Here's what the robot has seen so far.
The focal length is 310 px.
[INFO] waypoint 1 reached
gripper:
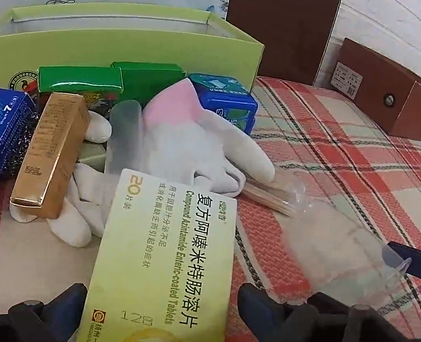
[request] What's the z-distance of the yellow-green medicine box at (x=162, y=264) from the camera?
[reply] 125 mm.
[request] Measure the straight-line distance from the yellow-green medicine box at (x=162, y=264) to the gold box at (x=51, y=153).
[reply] 99 mm.
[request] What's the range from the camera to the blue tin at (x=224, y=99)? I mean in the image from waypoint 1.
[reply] 256 mm.
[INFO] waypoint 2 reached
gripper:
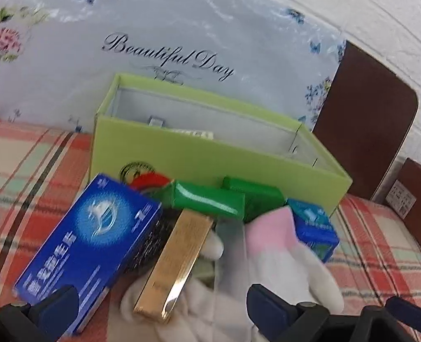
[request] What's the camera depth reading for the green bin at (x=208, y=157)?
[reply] 277 mm.
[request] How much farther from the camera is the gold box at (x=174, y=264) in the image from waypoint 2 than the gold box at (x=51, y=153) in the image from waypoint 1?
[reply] 29 mm.
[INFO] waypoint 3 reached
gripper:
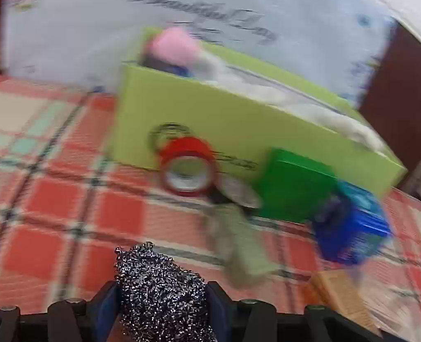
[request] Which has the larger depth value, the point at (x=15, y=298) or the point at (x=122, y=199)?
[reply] The point at (x=122, y=199).
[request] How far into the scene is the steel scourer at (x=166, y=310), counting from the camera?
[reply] 119 mm.
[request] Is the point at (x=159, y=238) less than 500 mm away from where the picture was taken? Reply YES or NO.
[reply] YES.
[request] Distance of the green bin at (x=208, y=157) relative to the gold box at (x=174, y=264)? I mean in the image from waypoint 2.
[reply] 113 mm.
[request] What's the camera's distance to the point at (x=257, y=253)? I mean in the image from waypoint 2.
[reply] 256 mm.
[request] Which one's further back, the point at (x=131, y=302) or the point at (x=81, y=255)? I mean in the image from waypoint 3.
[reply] The point at (x=81, y=255).
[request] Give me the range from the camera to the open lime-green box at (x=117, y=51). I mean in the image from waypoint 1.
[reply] 245 mm.
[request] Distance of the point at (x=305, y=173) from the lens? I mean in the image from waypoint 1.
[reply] 298 mm.
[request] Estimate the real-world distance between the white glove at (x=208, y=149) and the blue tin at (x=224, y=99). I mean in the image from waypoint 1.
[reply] 55 mm.
